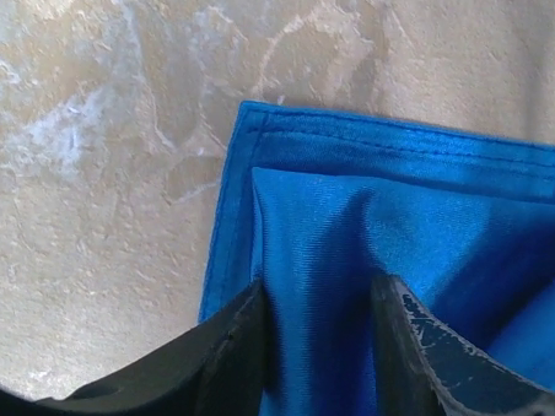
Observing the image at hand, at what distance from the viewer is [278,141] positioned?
0.484 feet

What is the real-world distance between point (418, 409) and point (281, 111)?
0.301 ft

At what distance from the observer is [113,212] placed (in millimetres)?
150

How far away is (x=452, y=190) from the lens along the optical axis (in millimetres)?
151

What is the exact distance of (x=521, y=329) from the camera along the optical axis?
0.145 m

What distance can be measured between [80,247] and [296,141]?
0.065m

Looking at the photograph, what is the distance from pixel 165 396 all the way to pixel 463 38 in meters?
0.127

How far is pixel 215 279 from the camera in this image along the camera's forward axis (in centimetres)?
15.2

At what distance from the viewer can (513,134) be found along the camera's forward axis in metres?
0.153

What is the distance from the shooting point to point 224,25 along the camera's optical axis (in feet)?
0.475

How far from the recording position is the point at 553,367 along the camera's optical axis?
4.90 inches

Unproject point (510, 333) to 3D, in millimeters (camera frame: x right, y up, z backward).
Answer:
(69, -37, -149)

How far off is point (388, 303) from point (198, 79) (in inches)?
3.07

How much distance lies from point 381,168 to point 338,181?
14 millimetres

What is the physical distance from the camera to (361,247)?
145 mm

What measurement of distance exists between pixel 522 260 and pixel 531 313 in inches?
0.62

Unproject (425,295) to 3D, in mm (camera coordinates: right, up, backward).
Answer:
(43, -25, -150)

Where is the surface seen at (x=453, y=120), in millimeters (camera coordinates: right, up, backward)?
(53, 26, -151)
